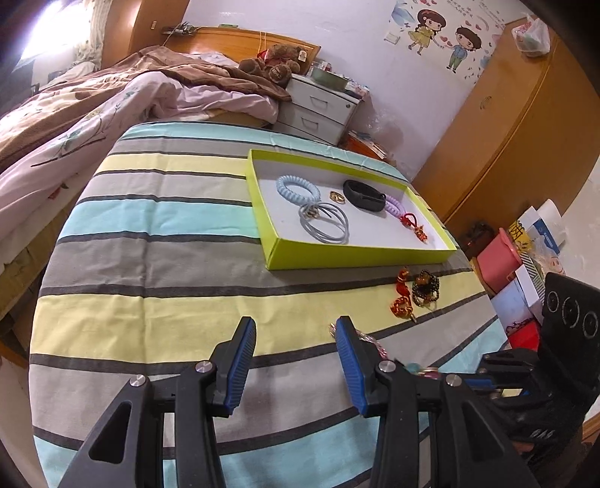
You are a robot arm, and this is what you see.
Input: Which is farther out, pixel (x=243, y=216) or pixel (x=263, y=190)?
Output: My answer is pixel (x=263, y=190).
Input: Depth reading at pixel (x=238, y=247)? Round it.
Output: Roughly 19 centimetres.
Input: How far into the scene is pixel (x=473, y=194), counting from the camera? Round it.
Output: Estimated at 76 centimetres.
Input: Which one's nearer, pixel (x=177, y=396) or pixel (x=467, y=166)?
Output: Looks like pixel (x=177, y=396).
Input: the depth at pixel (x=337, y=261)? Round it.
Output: Estimated at 20 centimetres.
